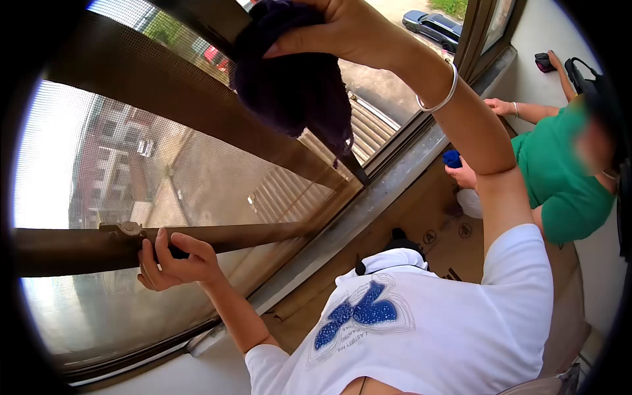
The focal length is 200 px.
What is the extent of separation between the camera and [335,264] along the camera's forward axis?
1.479 meters

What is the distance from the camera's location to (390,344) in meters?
0.189

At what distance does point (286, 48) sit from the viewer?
0.328ft

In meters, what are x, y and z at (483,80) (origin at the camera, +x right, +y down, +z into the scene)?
(0.735, -0.601, 0.571)

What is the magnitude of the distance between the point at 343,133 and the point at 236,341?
39.7 cm

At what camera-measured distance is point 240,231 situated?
0.356m

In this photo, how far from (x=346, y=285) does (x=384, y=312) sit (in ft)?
0.709

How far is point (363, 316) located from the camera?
26.3 cm

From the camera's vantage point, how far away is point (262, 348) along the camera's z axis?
30.9cm

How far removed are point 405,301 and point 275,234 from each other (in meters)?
0.306

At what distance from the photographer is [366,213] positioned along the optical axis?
0.757m

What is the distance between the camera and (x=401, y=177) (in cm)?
73.3

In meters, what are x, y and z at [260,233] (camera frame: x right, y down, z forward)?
(-0.128, 0.047, 0.393)

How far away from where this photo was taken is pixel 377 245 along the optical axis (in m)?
1.404

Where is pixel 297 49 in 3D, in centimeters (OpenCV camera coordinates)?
(-1.8, -10.6, 10.3)
